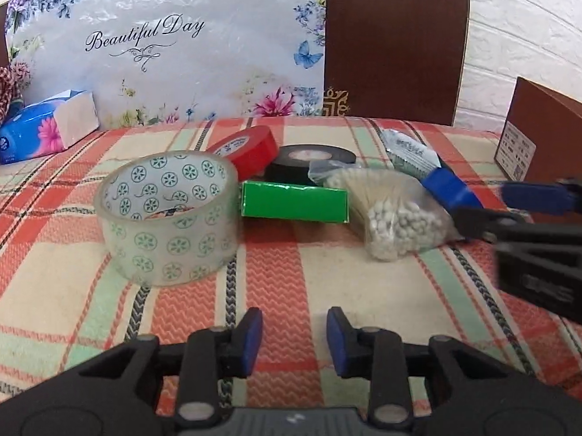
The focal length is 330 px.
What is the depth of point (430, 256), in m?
0.204
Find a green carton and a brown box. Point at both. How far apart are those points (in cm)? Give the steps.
Green carton: pixel (261, 198), depth: about 17.5 cm
Brown box: pixel (553, 136), depth: about 20.9 cm
Difference in the image plane: about 25.2 cm
Depth difference = 20.9 - 17.5 = 3.4 cm
Distance = sqrt(difference in the image plane^2 + depth difference^2) = sqrt(25.2^2 + 3.4^2) = 25.4 cm
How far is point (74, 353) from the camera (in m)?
0.131
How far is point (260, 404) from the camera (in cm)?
12.4
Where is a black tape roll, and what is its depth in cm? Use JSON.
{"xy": [291, 166], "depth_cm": 23.8}
